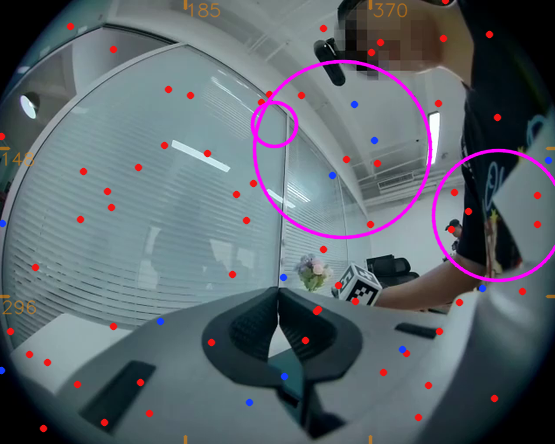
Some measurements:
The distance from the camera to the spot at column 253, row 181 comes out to 61 centimeters.
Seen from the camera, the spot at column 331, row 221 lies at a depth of 118 centimeters.
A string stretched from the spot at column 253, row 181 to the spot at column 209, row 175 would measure 21 centimeters.
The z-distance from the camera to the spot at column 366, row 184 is 313 centimeters.
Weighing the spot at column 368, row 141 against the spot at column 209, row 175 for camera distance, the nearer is the spot at column 209, row 175.
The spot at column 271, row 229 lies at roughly 63 centimeters from the camera.
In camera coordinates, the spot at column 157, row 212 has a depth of 31 centimeters.
